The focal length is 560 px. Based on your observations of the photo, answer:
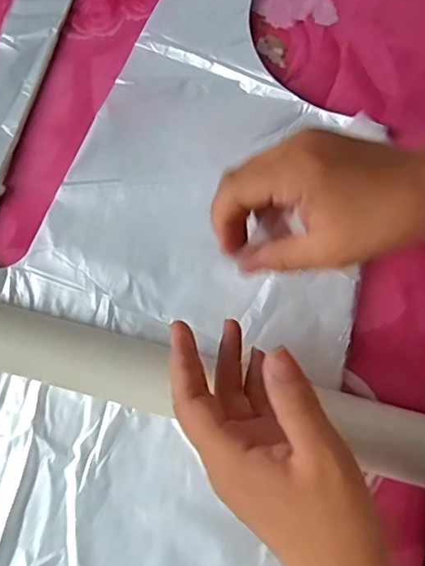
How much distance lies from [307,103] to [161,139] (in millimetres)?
112

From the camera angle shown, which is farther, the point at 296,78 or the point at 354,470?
the point at 296,78

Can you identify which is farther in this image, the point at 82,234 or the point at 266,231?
the point at 82,234

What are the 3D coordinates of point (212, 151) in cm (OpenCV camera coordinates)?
(0.0, -9.8, 40.2)

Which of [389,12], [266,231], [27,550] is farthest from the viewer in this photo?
[389,12]

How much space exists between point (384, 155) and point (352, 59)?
0.590 feet

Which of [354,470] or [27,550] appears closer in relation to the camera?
[354,470]

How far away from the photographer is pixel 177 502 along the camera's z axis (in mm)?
375

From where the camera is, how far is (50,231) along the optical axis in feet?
1.321

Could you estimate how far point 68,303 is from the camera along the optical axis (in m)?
0.397

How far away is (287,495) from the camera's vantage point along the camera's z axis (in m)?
0.256

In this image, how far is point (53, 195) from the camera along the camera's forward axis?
41.0 centimetres

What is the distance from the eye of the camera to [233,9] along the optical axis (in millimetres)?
415

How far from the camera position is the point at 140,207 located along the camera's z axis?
0.401 metres

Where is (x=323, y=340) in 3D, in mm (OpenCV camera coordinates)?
(74, 36, 375)

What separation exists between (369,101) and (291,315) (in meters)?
0.170

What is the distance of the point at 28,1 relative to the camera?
1.420 ft

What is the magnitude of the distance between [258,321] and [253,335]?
0.40 inches

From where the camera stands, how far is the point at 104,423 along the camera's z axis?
15.07 inches

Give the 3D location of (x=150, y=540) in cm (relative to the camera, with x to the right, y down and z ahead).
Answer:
(-3.7, 15.3, 36.9)

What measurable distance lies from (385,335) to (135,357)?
165 mm

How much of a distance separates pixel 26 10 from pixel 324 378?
363mm

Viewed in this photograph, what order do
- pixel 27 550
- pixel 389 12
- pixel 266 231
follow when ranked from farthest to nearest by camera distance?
1. pixel 389 12
2. pixel 27 550
3. pixel 266 231
